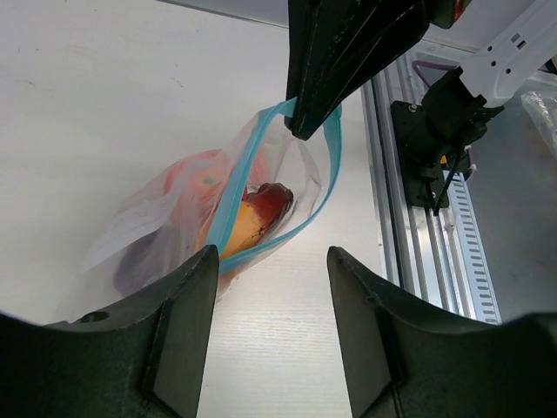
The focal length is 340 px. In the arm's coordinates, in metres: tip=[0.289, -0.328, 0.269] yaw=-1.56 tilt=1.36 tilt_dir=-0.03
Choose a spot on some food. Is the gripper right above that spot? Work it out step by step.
Food: pixel (264, 206)
Where the gripper would land: (225, 337)
Offset right in the picture: about -0.003 m
Offset up in the picture: about 0.034 m
Picture right, in the arm's axes = (cos(yaw), sin(yaw)) = (cos(-1.56), sin(-1.56)) = (0.011, -1.000)
Picture up, in the arm's axes = (-sin(yaw), cos(yaw)) = (1.000, 0.011)
Move = offset right * picture right + offset up * picture up = -0.003 * (0.011, -1.000) + 0.034 * (1.000, 0.011) = (0.034, 0.003) m
Goal = tip + move = (0.289, -0.328) + (0.034, 0.003) = (0.323, -0.325) m
Length of the move = sqrt(0.034^2 + 0.003^2) = 0.034 m
Lined up (within 0.02 m)? 0.034 >= 0.02, so no
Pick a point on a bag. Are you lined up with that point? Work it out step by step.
Bag: pixel (123, 257)
Where the gripper would land: (225, 337)
Offset right in the picture: about -0.120 m
Offset up in the picture: about 0.079 m
Picture right, in the arm's axes = (cos(yaw), sin(yaw)) = (cos(-1.56), sin(-1.56)) = (0.011, -1.000)
Picture up, in the arm's axes = (-sin(yaw), cos(yaw)) = (1.000, 0.011)
Move = offset right * picture right + offset up * picture up = -0.120 * (0.011, -1.000) + 0.079 * (1.000, 0.011) = (0.078, 0.121) m
Goal = tip + move = (0.289, -0.328) + (0.078, 0.121) = (0.367, -0.207) m
Length of the move = sqrt(0.078^2 + 0.121^2) = 0.144 m
Lined up (within 0.02 m)? 0.144 >= 0.02, so no
